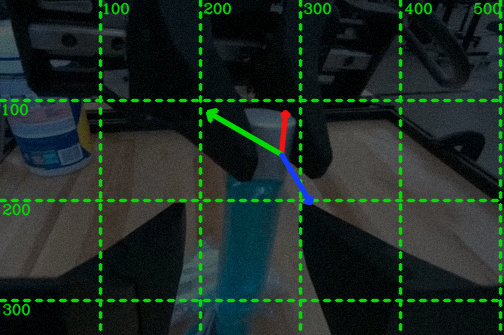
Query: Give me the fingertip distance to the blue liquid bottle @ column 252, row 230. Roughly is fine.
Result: 0.01 metres
